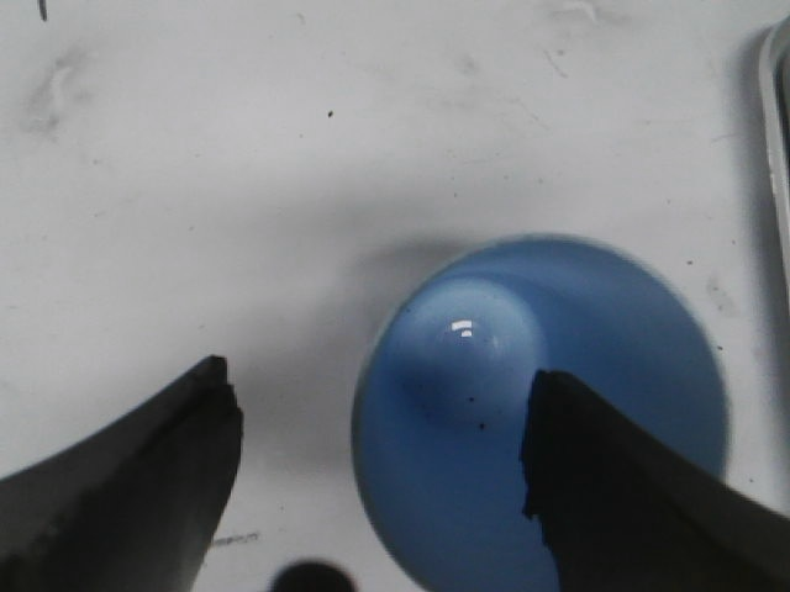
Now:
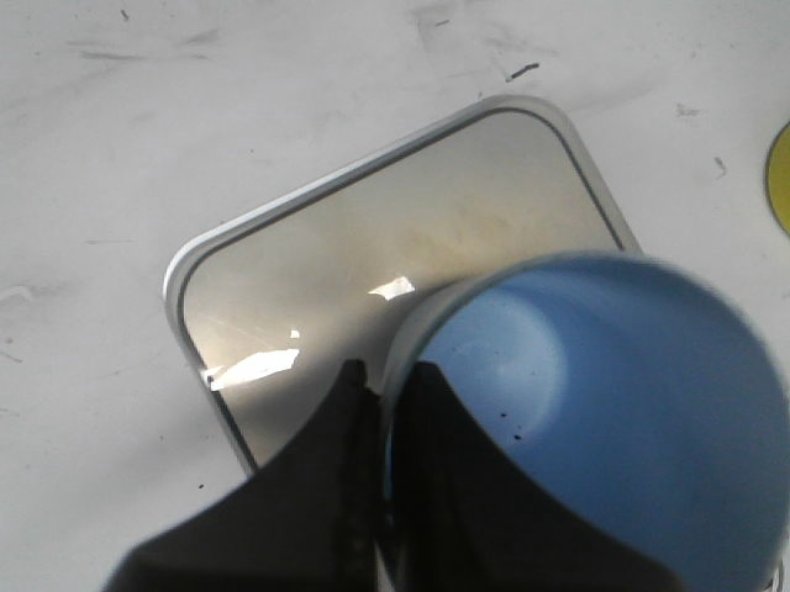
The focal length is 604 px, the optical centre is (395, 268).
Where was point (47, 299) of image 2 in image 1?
[607, 27]
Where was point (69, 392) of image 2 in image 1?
[599, 127]
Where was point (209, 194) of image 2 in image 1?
out of view
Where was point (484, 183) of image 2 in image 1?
out of view
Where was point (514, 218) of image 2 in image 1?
out of view
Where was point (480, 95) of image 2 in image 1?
out of view
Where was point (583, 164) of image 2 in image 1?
out of view
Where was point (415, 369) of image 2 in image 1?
on the gripper
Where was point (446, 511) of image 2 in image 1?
on the gripper
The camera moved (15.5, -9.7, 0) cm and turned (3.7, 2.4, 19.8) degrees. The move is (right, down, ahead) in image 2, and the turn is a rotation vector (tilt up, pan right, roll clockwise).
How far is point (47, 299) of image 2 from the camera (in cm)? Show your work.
Match in image 1: (607, 27)
Lens distortion: small
With the camera's turn undone = (607, 27) rotated by (-3.7, -2.4, -19.8) degrees = (491, 22)
Shift in x = 491 - 47 = 444 px
Pixels from centre = 491 - 395 = 96 px
Depth = (focal length * move right - pixels from centre * move ahead) / shift = (604 * 15.5 - 96 * 0) / 444 = (9362 - 0) / 444 = 9362 / 444 = 21.1 cm
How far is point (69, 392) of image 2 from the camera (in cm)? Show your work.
Match in image 1: (599, 127)
Lens distortion: small
With the camera's turn undone = (599, 127) rotated by (-3.7, -2.4, -19.8) degrees = (517, 114)
Shift in x = 517 - 69 = 448 px
Pixels from centre = 517 - 395 = 122 px
Depth = (focal length * move right - pixels from centre * move ahead) / shift = (604 * 15.5 - 122 * 0) / 448 = (9362 - 0) / 448 = 9362 / 448 = 20.9 cm
